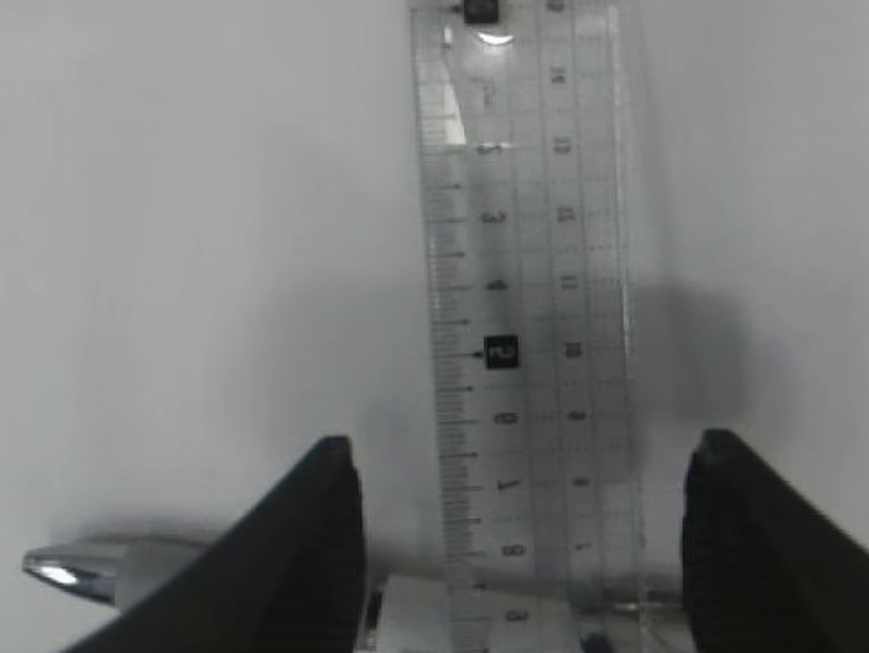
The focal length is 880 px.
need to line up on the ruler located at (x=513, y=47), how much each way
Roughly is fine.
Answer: 0 inches to the left, then 2 inches up
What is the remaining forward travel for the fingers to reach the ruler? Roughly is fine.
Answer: roughly 1 inch
